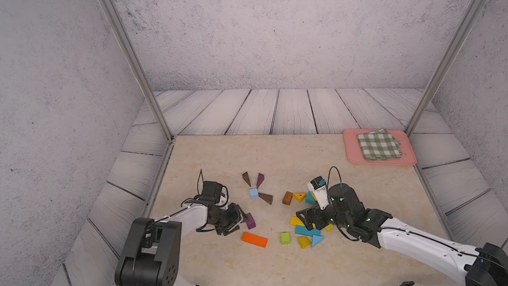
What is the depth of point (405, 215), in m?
0.965
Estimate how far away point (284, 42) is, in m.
0.933
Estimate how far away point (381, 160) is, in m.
1.128
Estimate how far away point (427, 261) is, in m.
0.501
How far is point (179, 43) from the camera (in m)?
0.931
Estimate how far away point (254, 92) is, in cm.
109.2
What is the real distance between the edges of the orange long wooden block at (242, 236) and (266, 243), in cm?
10.2
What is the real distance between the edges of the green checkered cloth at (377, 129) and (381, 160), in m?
0.175
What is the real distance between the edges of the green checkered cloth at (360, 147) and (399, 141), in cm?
19.1
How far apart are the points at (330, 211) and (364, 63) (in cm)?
62.3
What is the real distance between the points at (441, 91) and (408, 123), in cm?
22.4
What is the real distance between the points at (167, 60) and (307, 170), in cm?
72.3
